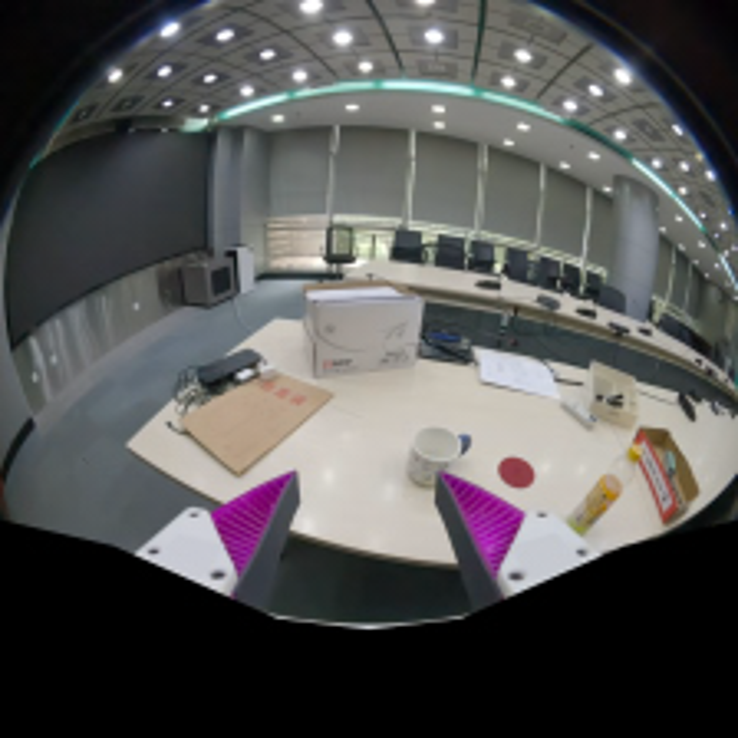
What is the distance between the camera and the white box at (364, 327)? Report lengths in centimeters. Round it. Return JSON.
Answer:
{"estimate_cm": 78}
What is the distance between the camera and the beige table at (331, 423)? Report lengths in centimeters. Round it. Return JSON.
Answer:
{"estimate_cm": 66}
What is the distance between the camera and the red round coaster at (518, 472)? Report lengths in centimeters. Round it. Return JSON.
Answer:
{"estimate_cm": 53}
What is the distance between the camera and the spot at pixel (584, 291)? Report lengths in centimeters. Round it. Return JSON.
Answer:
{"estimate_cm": 469}
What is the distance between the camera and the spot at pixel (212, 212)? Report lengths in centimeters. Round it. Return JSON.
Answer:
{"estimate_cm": 341}
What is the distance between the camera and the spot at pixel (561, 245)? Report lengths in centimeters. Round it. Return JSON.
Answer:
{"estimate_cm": 462}
